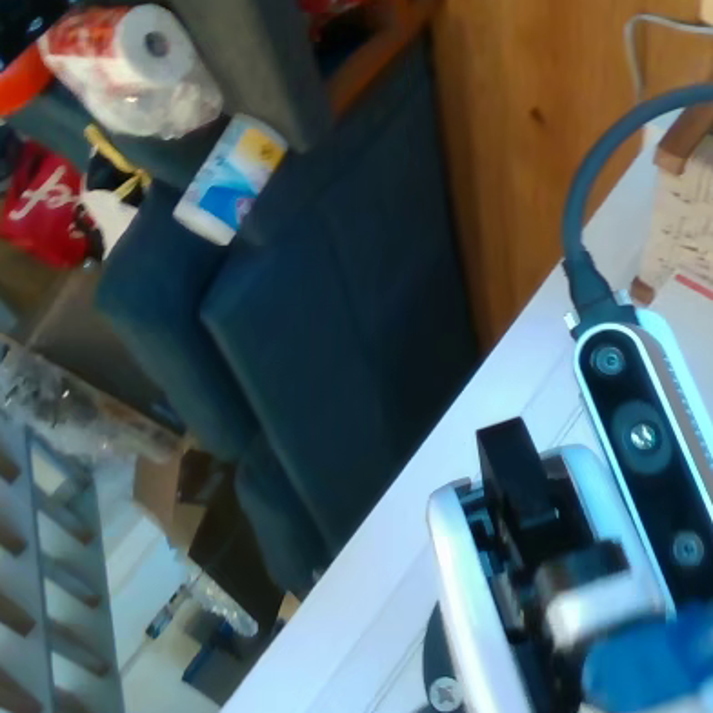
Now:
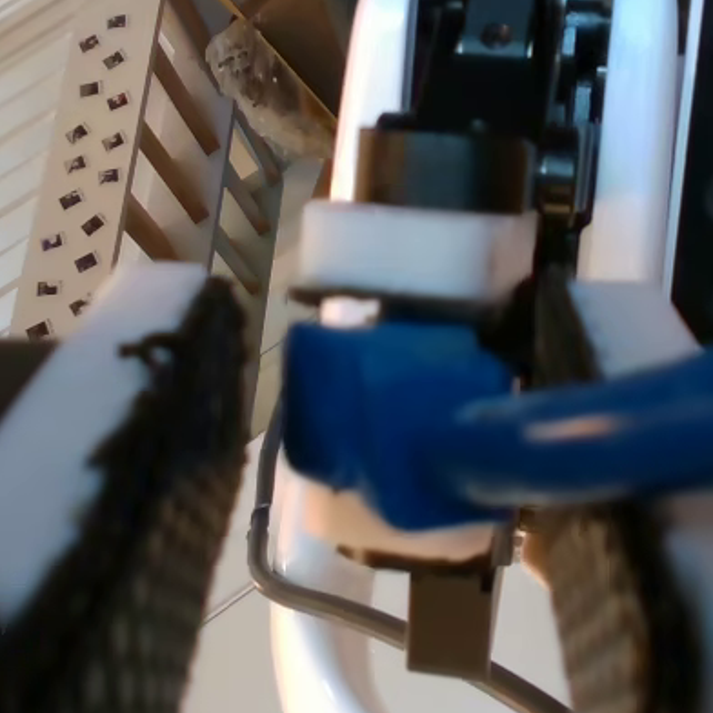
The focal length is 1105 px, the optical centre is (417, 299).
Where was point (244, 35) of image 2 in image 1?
[23, 361]
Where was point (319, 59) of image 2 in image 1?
[107, 362]
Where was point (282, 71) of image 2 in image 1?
[71, 384]
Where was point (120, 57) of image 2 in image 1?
out of view
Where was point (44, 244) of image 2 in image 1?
out of view
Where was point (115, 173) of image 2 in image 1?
out of view
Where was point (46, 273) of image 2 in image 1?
out of view
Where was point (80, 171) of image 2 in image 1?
out of view
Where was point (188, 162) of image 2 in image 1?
out of view
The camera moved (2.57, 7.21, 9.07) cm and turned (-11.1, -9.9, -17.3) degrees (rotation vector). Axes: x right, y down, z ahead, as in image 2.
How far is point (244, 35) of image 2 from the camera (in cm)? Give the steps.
Same point in image 1: (23, 361)
Lens distortion: small
Without the rotation = (23, 361) rotated by (11.1, 9.9, 17.3) degrees = (252, 61)
Shift in y = 61 - 35 = 26 px
Pixels from centre = 61 - 299 = -238 px
Depth = (focal length * move down - pixels from centre * move ahead) / shift = (1105 * 7.21 - (-238) * 9.07) / 26 = (7967.05 - (-2158.66)) / 26 = 10125.71 / 26 = 389.5 cm
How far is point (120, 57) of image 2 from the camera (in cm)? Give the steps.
Same point in image 1: out of view, so can't triangulate
Depth by eye: about 425.4 cm
